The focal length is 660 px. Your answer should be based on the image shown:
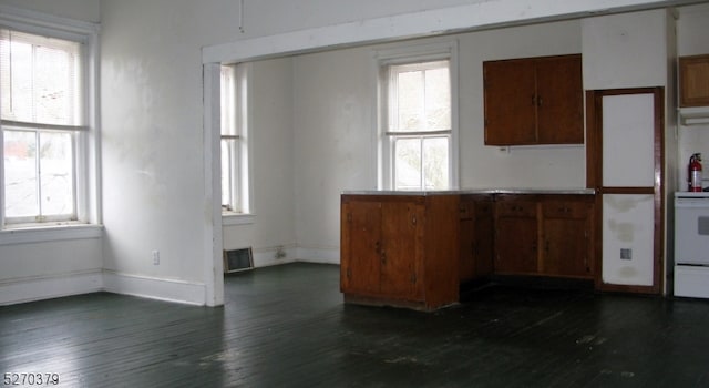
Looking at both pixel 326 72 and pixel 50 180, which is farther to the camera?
pixel 326 72

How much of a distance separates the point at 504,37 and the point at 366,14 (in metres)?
3.21

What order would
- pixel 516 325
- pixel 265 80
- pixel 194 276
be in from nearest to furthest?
pixel 516 325, pixel 194 276, pixel 265 80

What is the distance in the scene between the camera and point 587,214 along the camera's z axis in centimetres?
662

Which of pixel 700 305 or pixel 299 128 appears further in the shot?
pixel 299 128

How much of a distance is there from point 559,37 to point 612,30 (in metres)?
0.90

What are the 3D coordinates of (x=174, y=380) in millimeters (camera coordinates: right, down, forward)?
(-995, 1032, 3646)

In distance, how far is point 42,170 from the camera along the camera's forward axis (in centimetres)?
652

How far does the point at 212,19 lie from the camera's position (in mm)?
5965

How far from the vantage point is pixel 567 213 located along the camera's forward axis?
22.1 ft

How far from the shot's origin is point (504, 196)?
7074mm

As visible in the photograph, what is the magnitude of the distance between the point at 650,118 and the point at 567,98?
0.89 meters

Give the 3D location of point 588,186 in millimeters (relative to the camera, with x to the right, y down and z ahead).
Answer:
(2330, -72, 6559)

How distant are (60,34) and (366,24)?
3517 mm

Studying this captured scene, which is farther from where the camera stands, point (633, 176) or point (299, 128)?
point (299, 128)

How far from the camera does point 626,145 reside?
253 inches

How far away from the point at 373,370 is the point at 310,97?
5880 millimetres

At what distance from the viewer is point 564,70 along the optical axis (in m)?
6.93

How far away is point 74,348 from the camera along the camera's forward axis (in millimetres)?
4406

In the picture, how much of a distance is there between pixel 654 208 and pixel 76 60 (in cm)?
596

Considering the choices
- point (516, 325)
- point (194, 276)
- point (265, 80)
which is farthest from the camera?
point (265, 80)

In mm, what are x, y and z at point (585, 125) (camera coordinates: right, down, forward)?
(2300, -678, 6566)

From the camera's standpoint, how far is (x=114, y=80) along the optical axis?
6.70 m
